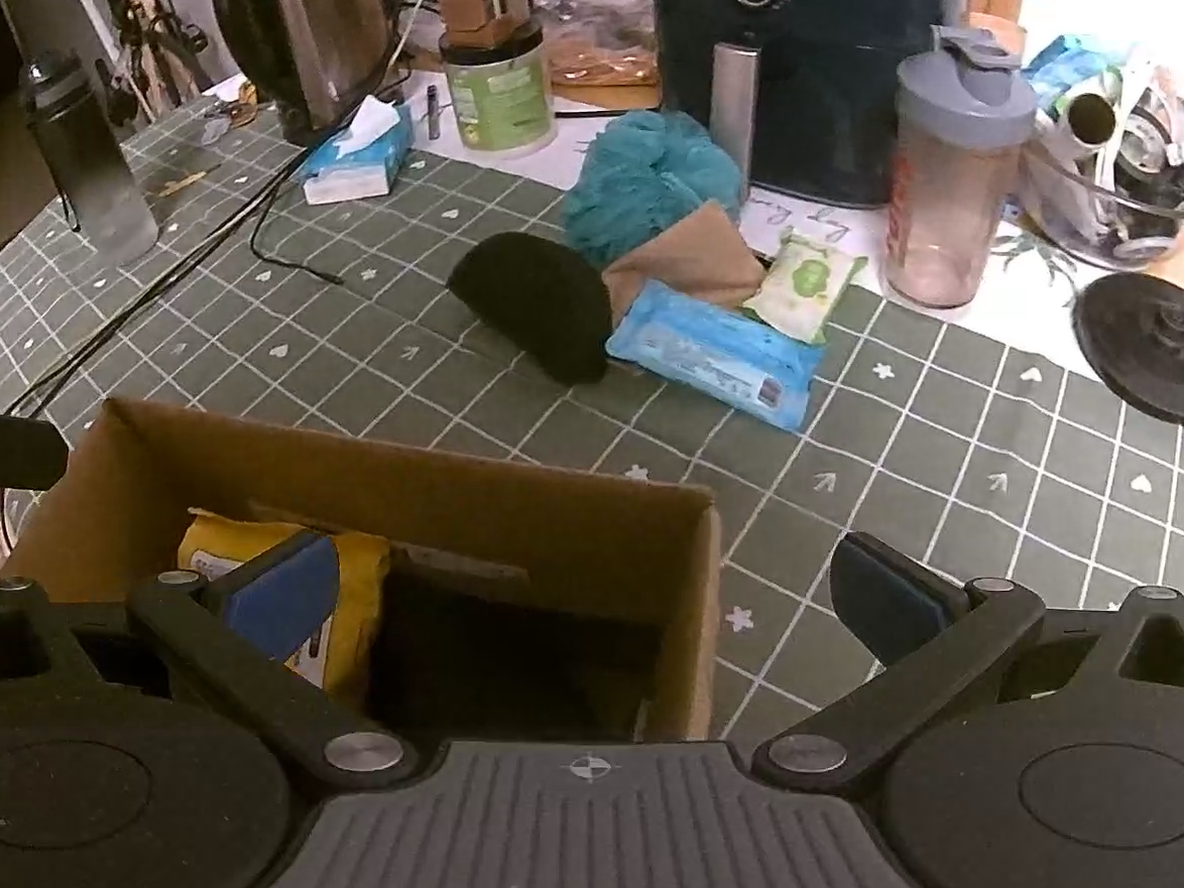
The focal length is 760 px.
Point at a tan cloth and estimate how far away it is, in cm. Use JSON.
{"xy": [690, 266], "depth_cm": 48.0}
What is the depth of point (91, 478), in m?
0.26
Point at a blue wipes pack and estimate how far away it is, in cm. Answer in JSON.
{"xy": [715, 357], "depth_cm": 44.3}
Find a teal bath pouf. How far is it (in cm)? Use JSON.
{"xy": [649, 175], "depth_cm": 48.1}
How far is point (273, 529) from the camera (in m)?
0.27
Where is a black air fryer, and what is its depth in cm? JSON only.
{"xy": [811, 9], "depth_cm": 45.9}
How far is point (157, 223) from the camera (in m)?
0.69
